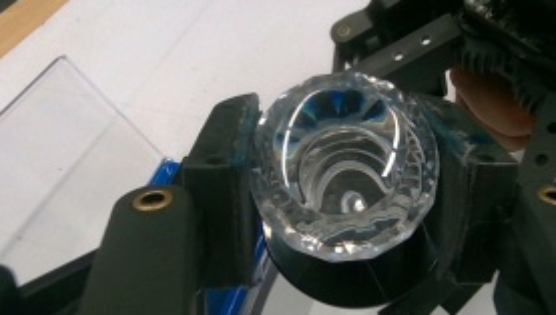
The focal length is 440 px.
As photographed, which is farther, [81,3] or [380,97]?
[81,3]

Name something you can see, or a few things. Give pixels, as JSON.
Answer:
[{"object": "faceted glass knob", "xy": [346, 175]}]

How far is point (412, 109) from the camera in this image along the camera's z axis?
9.8cm

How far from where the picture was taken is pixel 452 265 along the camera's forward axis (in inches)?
3.41

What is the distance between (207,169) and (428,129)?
1.97 inches

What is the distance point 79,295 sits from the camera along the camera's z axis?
0.075 m

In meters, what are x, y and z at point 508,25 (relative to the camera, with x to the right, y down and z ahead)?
(0.070, -0.040, 0.127)

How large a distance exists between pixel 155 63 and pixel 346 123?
11.90 inches

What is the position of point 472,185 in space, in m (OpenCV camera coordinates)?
(0.037, 0.005, 0.079)

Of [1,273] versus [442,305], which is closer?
[1,273]

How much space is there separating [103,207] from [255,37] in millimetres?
189

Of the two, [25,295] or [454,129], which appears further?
[454,129]

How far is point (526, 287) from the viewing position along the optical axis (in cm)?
7.1

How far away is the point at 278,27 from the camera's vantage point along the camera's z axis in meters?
0.381

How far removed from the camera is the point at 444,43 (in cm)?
14.0

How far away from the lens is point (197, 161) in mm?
84

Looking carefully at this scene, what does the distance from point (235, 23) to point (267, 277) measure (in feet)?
0.808

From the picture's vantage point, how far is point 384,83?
0.100 metres
